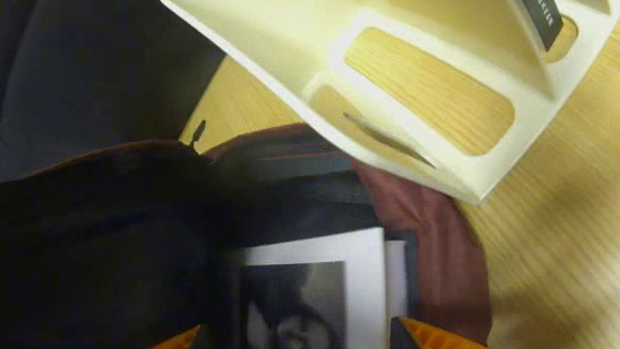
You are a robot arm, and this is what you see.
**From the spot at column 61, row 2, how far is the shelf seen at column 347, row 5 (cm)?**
35.5

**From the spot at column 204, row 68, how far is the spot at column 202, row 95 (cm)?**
5.9

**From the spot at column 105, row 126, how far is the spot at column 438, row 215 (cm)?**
51.6

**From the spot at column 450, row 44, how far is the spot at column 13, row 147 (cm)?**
60.3

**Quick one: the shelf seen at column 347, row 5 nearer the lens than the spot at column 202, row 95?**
yes

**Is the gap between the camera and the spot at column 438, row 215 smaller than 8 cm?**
no

